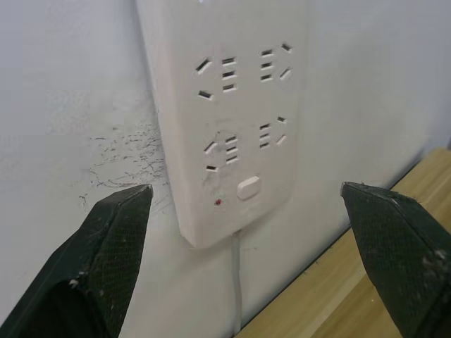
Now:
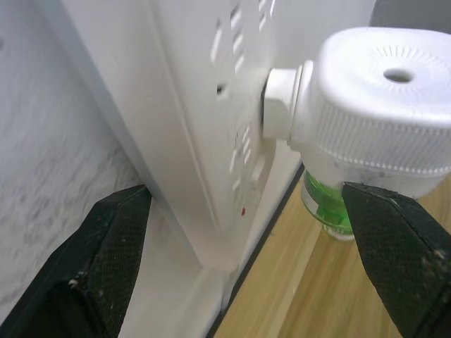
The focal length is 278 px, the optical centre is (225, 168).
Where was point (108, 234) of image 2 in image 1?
on the gripper
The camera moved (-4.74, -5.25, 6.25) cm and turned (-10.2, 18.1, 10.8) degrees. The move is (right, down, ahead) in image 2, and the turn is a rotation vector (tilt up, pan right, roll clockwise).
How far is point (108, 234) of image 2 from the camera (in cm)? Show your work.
Match in image 1: it moves with the camera, so can't triangulate
Estimated depth ≈ 6.6 cm
